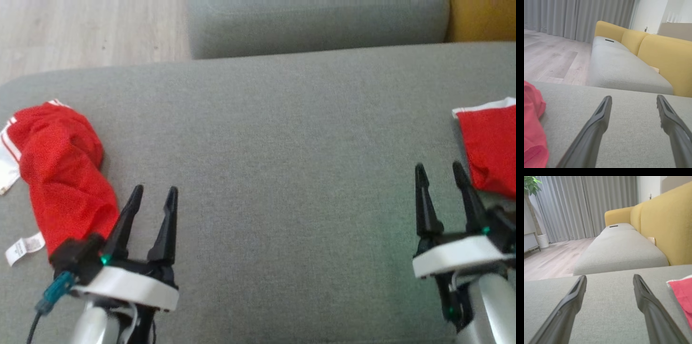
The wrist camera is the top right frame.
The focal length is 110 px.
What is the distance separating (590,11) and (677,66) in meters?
3.20

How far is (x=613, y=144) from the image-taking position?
0.739ft

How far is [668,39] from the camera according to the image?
1034 millimetres

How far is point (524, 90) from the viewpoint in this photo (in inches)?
8.54

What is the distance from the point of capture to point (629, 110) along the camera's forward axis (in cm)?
33.0

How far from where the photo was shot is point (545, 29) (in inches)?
132.30

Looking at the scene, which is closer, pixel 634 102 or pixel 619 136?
pixel 619 136

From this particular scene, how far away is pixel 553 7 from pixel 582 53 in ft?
5.81

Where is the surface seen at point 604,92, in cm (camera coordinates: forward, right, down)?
(41.9, -1.1, 3.1)

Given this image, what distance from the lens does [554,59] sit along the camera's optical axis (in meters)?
1.72

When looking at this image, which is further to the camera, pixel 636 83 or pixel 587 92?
pixel 636 83

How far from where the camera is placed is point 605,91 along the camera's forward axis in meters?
0.43

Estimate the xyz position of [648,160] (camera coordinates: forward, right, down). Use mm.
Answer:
(202, 78, 148)

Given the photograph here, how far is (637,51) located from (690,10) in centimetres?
96.8

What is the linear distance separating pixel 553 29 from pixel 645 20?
2.43 meters

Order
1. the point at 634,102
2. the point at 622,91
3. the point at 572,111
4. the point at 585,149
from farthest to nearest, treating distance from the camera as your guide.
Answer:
the point at 622,91
the point at 634,102
the point at 572,111
the point at 585,149

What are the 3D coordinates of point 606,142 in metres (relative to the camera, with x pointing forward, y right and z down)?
(0.229, -0.002, 0.117)

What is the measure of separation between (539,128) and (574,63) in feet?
5.31

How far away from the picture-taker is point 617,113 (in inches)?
12.24

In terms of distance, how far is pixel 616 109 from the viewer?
1.079ft

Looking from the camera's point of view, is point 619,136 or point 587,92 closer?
point 619,136

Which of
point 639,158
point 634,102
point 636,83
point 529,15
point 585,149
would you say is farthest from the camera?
point 529,15

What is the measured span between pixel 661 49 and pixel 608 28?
6.299 feet
